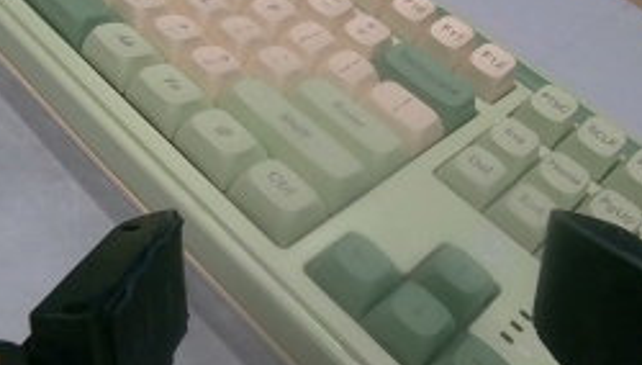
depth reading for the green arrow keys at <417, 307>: 13.1 centimeters.
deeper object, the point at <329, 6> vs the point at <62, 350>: The point at <329, 6>.
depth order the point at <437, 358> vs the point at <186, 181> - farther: The point at <186, 181>.
